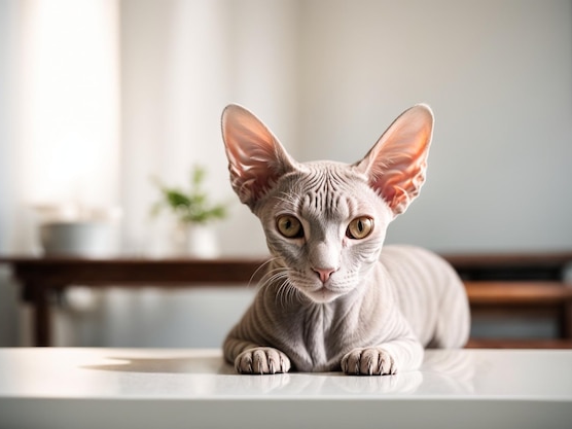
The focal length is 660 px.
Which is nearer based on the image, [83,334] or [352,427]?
[352,427]

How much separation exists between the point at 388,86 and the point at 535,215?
37.1 inches

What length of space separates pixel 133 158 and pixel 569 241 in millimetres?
2075

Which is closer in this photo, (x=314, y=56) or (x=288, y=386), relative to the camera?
(x=288, y=386)

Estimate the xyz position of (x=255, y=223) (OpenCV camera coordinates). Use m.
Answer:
(-0.15, 0.05, 3.22)

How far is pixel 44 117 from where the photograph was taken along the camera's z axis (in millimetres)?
2666

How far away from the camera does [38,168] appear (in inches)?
105

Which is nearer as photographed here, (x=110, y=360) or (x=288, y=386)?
(x=288, y=386)

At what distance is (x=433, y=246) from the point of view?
318 cm

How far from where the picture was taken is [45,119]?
267 centimetres

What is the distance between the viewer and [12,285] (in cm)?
269

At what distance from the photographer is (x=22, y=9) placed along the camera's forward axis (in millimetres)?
2621

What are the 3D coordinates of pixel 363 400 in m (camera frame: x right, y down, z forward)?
(0.06, 0.16, 0.55)

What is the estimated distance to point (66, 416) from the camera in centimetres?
57

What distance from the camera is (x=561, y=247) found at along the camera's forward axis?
312 centimetres

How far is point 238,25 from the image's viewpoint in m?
3.15

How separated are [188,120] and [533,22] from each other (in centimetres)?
171

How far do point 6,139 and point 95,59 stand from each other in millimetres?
518

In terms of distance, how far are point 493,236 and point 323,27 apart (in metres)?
1.32

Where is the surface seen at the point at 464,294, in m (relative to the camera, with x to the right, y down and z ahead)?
(0.29, 0.13, 1.07)

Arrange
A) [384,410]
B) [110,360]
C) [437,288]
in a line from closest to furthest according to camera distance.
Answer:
[384,410] < [110,360] < [437,288]

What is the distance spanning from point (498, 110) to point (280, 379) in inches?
109

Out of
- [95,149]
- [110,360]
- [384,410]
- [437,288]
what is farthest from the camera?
[95,149]
